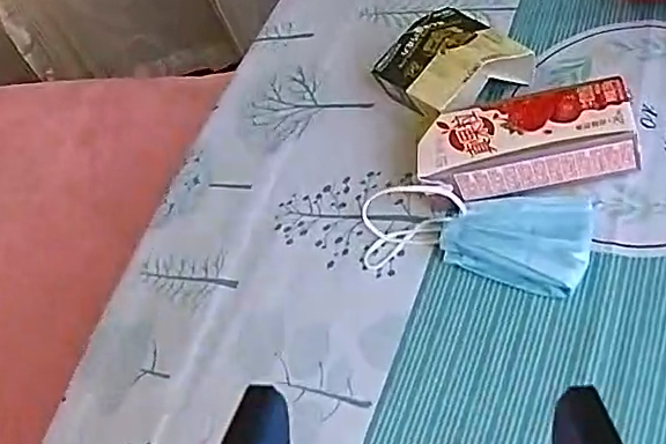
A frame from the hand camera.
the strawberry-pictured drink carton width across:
59 millimeters
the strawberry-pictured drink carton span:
137 millimeters
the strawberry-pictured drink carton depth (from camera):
420 millimeters
